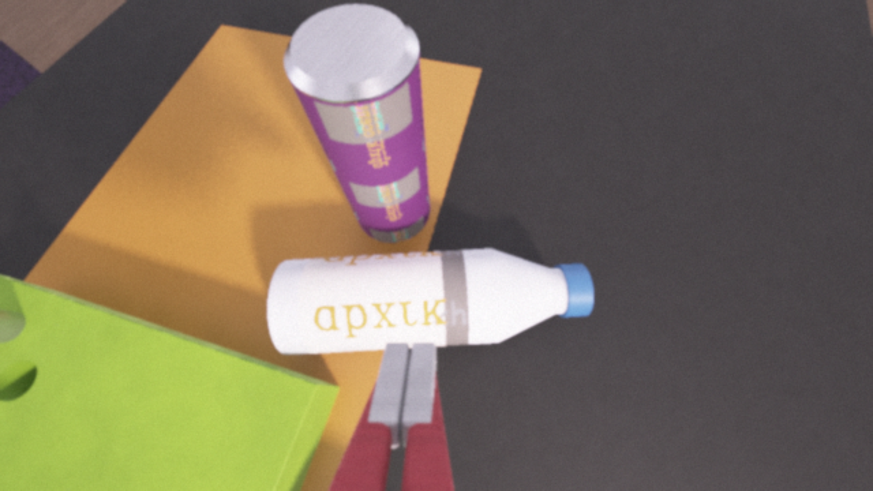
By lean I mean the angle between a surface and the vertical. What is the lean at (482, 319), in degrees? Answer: 46 deg
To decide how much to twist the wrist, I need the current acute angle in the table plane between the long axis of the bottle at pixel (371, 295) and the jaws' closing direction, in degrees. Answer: 4 deg
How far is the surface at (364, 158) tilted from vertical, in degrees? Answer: 0 deg
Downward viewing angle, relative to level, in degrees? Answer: 66 deg
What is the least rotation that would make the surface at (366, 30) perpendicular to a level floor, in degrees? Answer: 90 deg
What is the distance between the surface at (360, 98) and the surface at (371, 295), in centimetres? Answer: 9.3cm
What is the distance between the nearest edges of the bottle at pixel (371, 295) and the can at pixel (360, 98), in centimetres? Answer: 2.0cm
